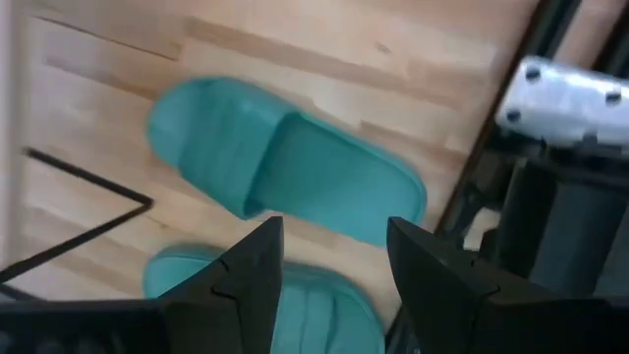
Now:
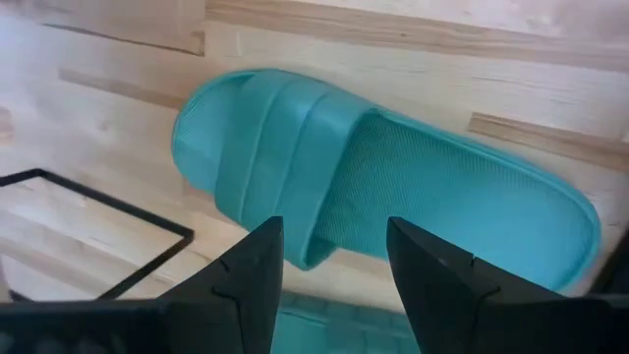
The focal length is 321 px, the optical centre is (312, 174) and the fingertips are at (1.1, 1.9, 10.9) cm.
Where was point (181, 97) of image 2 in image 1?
[157, 91]
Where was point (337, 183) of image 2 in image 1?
[268, 160]
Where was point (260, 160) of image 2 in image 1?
[216, 142]
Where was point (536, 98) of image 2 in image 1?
[398, 115]
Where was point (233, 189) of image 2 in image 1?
[194, 161]
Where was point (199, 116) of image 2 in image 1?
[171, 106]
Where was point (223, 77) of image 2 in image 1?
[193, 79]
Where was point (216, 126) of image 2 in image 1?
[186, 114]
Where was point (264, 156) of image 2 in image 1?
[219, 139]
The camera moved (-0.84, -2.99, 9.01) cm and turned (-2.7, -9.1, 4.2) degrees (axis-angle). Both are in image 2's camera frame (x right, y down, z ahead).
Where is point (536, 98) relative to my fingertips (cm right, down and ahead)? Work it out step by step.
Same point in image 1: (398, 115)
Lens distortion: small
Corrected for the turn = (398, 115) rotated by (2.7, 9.1, -4.2) degrees = (451, 87)
Shift in x = 451 - 536 = -85 px
Pixels from centre = 451 - 312 = 139 px
Depth = (focal length * move right - pixels from centre * move ahead) / shift = (321 * (-0.84) - 139 * 9.01) / (-85) = (-269.64 - 1252.39) / (-85) = -1522.03 / (-85) = 17.9 cm
Right of the camera = (x - centre x) * depth / focal length = (536 - 312) * 17.9 / 321 = 12.5 cm
Down from the camera = (y - centre y) * depth / focal length = (98 - 174) * 17.9 / 321 = -4.2 cm
From the fingertips = (right, down, depth) - fingertips = (12.5, -4.2, 17.9) - (1.1, 1.9, 10.9) = (11.4, -6.1, 7.0) cm
If I closed now, would that point be between the fingertips? no
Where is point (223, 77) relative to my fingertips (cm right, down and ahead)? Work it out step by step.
Same point in image 1: (193, 79)
Lens distortion: small
Corrected for the turn = (193, 79) rotated by (2.7, 9.1, -4.2) degrees = (240, 74)
Shift in x = 240 - 223 = 17 px
Pixels from centre = 240 - 312 = -72 px
Depth = (focal length * move right - pixels from centre * move ahead) / shift = (321 * (-0.84) - (-72) * 9.01) / 17 = (-269.64 - (-648.72)) / 17 = 379.08 / 17 = 22.3 cm
Right of the camera = (x - centre x) * depth / focal length = (223 - 312) * 22.3 / 321 = -6.2 cm
Down from the camera = (y - centre y) * depth / focal length = (77 - 174) * 22.3 / 321 = -6.7 cm
From the fingertips = (right, down, depth) - fingertips = (-6.2, -6.7, 22.3) - (1.1, 1.9, 10.9) = (-7.3, -8.6, 11.4) cm
If I closed now, would that point be between the fingertips? no
